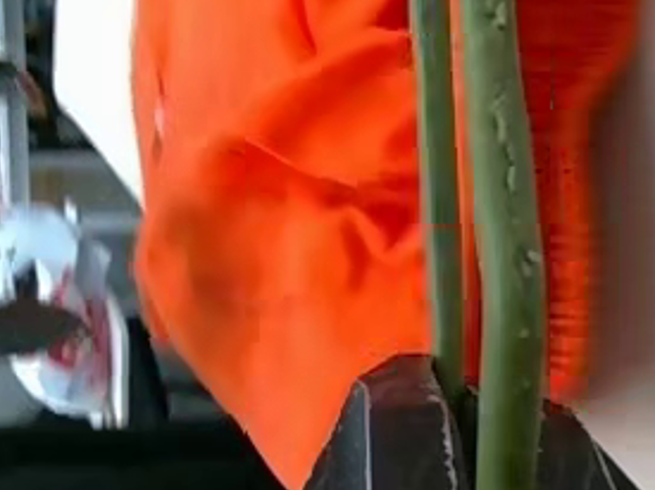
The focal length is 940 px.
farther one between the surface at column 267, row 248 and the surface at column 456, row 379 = The surface at column 267, row 248
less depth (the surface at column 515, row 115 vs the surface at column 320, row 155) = The surface at column 515, row 115
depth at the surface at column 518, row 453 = 6.5 cm
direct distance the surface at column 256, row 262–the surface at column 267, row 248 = 0.9 cm
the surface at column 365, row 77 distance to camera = 18.6 cm
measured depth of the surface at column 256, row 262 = 25.7 cm
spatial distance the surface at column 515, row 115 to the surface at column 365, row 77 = 12.4 cm
